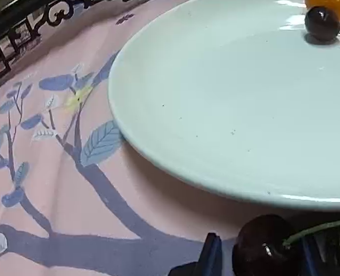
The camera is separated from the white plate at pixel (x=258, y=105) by 178 mm.
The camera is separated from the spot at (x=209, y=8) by 261 mm.
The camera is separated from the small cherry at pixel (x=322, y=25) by 200 mm.
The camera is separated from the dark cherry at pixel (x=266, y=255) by 99 mm.
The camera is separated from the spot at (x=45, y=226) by 170 mm.
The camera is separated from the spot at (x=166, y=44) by 236 mm.
